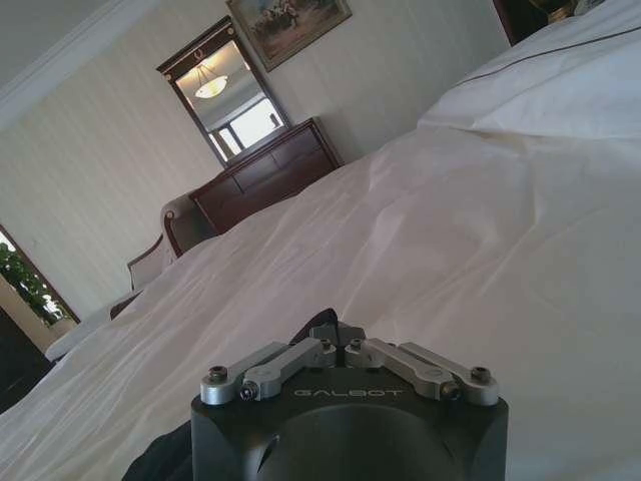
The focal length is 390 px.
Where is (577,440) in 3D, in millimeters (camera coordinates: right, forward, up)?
(112, 166, -84)

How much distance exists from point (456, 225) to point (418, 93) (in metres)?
3.10

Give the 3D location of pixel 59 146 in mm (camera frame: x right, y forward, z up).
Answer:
(-2370, 3602, 903)

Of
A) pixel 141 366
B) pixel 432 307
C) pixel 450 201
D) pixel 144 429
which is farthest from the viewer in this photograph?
pixel 141 366

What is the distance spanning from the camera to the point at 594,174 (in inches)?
15.38

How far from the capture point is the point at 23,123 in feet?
11.68

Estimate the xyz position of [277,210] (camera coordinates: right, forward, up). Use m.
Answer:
(-0.126, 1.319, 0.111)

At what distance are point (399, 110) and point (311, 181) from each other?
3.239 feet

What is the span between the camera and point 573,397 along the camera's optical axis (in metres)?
0.18

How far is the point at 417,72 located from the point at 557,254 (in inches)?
128.24

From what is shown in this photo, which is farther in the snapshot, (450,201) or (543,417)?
(450,201)

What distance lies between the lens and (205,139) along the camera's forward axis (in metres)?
3.42

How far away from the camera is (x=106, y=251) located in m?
3.90

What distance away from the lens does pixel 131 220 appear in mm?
3783

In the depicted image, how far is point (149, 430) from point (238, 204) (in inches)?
111.15

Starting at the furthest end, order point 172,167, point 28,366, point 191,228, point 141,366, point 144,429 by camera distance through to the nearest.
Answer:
point 28,366 > point 172,167 > point 191,228 > point 141,366 > point 144,429

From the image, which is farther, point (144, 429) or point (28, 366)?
point (28, 366)

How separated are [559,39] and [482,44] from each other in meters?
2.88

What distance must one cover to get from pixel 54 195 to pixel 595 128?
14.394 feet

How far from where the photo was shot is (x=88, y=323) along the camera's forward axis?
3643 mm

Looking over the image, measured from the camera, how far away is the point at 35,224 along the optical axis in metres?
3.88

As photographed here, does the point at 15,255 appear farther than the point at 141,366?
Yes

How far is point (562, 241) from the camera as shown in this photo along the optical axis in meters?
0.28
